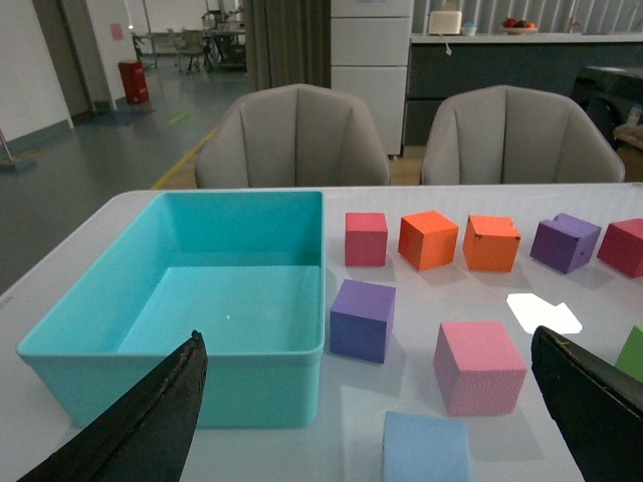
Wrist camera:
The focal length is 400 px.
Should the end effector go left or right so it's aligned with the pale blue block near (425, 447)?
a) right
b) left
a
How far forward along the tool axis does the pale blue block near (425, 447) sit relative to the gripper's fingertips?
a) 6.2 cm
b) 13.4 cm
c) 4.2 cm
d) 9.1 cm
d
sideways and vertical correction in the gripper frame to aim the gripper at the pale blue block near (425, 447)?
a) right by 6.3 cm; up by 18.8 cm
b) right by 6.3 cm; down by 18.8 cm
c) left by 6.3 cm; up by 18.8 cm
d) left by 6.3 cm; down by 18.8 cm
b
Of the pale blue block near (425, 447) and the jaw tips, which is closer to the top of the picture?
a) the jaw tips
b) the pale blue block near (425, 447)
a
